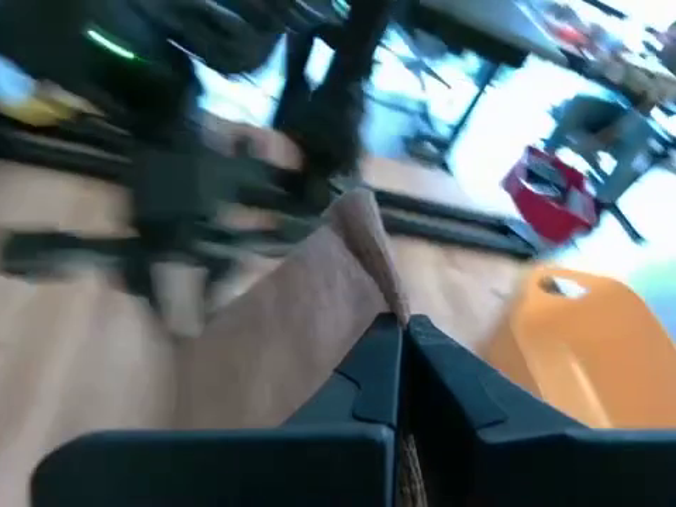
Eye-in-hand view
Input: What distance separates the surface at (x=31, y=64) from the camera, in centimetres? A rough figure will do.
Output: 21 centimetres
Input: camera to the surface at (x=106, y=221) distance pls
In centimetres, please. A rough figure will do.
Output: 48 centimetres
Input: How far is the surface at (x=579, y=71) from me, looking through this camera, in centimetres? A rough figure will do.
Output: 196 centimetres
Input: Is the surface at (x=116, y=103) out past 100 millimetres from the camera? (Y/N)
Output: Y
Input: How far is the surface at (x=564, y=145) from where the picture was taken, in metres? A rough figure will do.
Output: 2.85 metres
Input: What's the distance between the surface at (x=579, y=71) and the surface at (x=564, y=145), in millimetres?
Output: 977 millimetres
